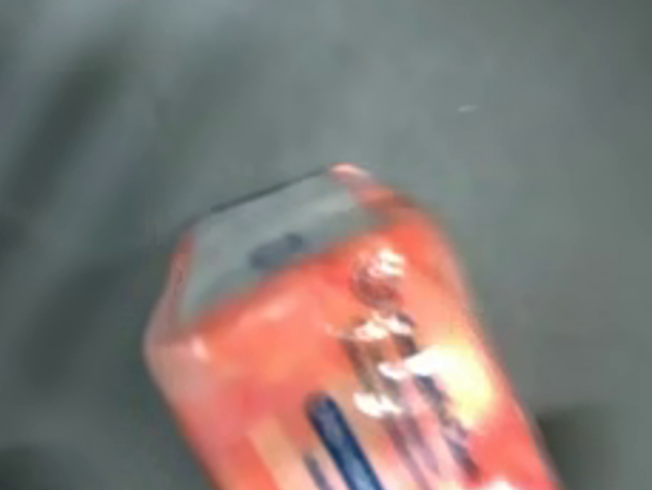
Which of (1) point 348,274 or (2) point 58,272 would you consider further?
(2) point 58,272

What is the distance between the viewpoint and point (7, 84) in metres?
0.124

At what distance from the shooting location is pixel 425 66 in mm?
129

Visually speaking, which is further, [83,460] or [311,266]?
[83,460]

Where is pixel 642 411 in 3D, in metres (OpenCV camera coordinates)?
(0.050, 0.026, 0.141)

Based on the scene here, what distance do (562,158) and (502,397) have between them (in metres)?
0.059

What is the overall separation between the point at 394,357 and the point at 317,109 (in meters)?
0.057

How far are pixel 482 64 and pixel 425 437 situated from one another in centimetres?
6.6

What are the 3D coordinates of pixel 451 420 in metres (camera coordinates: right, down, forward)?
(0.011, 0.015, 0.081)

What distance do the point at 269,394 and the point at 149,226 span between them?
5.5 centimetres

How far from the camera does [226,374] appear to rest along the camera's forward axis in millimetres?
79

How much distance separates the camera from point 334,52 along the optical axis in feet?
0.419

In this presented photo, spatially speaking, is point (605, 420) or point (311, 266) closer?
point (311, 266)

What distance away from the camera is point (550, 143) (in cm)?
13.2

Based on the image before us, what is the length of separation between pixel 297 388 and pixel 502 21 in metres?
0.071

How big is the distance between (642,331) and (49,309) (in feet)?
0.280

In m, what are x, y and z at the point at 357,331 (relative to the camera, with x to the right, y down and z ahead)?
(0.003, 0.007, 0.079)

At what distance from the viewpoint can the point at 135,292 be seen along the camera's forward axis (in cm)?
13.0

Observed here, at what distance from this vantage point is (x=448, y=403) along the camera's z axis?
0.265ft

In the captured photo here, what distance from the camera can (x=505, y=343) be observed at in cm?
13.7

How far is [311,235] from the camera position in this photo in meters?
0.086
